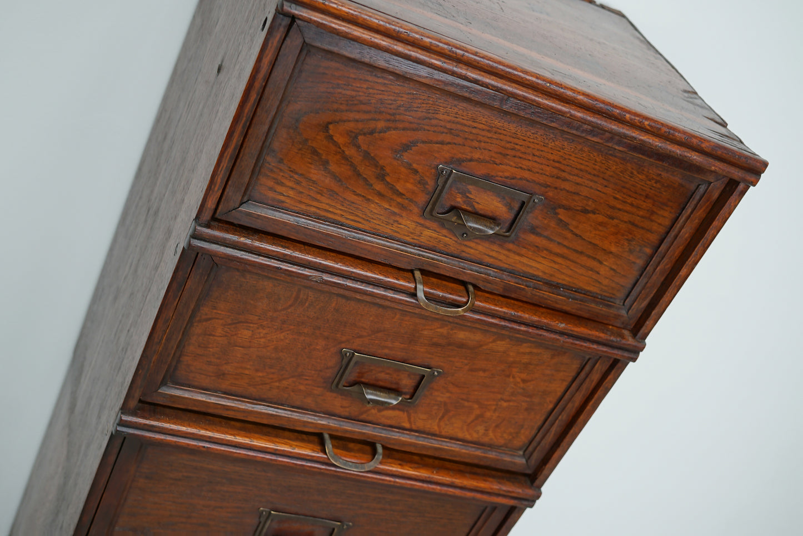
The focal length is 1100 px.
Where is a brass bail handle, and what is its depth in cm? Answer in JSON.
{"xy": [352, 464], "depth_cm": 92.8}
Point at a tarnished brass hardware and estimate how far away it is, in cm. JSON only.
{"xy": [472, 220], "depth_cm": 84.8}
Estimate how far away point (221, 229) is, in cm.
81.5
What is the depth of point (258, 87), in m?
0.77
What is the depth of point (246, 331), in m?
0.87
